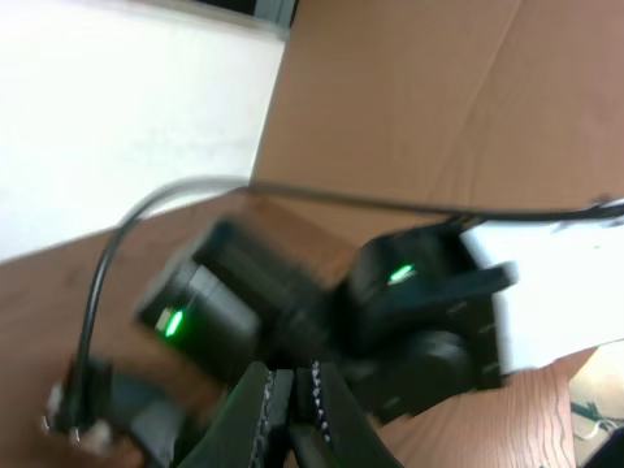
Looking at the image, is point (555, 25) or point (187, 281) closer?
point (187, 281)

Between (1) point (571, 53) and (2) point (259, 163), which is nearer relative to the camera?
(1) point (571, 53)

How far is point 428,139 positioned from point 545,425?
0.536 m

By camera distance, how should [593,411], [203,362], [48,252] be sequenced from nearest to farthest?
[203,362] → [48,252] → [593,411]

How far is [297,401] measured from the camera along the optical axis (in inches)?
3.22

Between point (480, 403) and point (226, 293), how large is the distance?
1.974 feet

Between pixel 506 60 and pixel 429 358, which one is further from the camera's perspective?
pixel 506 60

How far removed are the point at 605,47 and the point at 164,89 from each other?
2.353ft

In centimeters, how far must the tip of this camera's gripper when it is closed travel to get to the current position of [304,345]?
9.7

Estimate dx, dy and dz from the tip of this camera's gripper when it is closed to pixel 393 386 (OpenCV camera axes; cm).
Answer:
(3.8, 2.8, 7.8)

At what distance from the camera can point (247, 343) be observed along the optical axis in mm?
192

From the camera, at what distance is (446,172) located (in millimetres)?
853

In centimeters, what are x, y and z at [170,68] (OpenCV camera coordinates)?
(-23.6, -27.6, 69.3)

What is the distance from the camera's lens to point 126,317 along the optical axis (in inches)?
22.42

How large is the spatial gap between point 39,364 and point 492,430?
23.75 inches

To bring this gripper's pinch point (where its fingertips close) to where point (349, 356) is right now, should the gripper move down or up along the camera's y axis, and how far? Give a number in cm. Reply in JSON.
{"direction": "down", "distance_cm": 2.3}

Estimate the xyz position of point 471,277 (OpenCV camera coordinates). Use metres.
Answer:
(0.067, 0.018, 0.181)

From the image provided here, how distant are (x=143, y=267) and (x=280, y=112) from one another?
1.636 ft

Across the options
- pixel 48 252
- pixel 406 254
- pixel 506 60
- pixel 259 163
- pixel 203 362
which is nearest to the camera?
pixel 203 362

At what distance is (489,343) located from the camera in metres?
0.175

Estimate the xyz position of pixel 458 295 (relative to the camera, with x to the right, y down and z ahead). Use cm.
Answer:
(5.8, 2.5, 17.1)

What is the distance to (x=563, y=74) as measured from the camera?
0.721 m

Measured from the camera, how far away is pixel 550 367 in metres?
0.815

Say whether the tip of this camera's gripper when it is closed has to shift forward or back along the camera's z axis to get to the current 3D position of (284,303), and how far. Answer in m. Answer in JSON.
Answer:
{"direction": "forward", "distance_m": 0.098}

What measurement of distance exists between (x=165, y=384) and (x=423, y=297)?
42.0 cm

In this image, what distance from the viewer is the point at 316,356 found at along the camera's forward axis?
0.629 feet

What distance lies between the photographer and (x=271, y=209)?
1.042 metres
